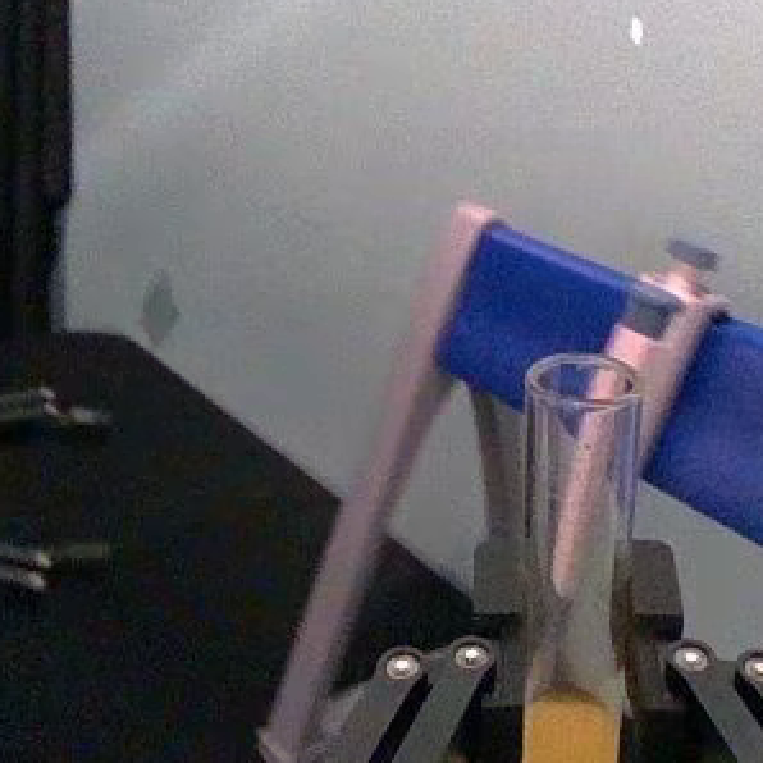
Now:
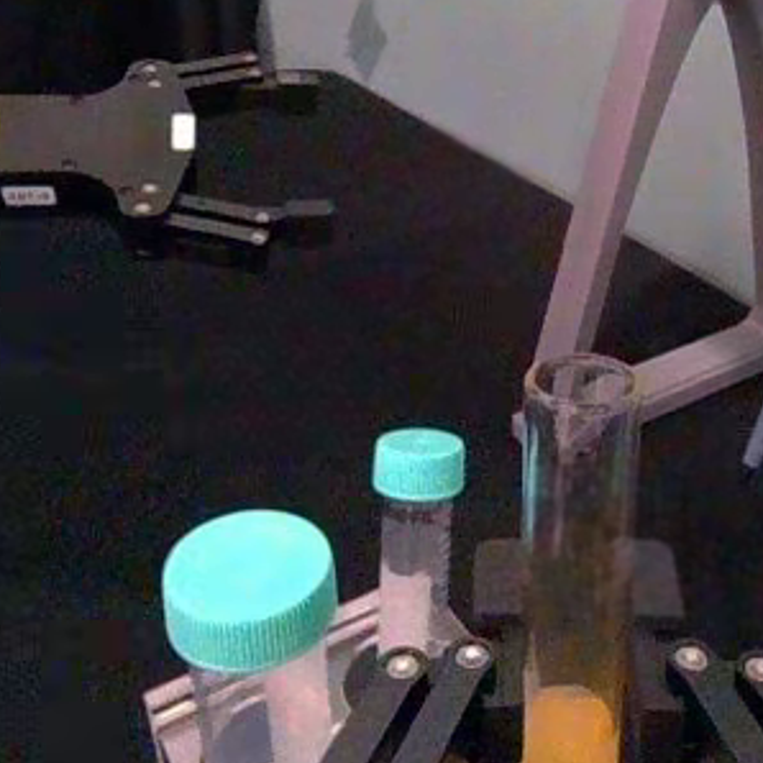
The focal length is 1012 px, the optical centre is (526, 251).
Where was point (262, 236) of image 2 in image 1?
[41, 581]
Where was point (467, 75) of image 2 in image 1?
[253, 366]
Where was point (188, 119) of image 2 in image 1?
out of view
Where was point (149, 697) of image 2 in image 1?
out of view
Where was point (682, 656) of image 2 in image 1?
on the gripper
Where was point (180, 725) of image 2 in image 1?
out of view
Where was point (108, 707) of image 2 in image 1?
out of view
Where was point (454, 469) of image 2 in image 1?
out of view
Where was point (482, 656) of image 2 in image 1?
on the gripper
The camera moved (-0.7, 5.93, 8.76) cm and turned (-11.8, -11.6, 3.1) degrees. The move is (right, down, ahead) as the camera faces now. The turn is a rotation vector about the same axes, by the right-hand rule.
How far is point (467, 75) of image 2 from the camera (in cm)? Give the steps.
In image 1: (253, 366)
Lens distortion: small
With the camera's turn undone = (253, 366) rotated by (11.8, 11.6, -3.1) degrees = (466, 165)
Parallax in y = 165 - 75 = 90 px
Pixels from centre = 165 - 251 = -86 px
Depth = (focal length * move down - pixels from centre * move ahead) / parallax = (1012 * 5.93 - (-86) * 8.76) / 90 = (6001.16 - (-753.36)) / 90 = 6754.52 / 90 = 75.1 cm
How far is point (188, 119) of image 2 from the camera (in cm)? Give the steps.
In image 1: out of view, so can't triangulate
Depth by eye ≈ 39.3 cm
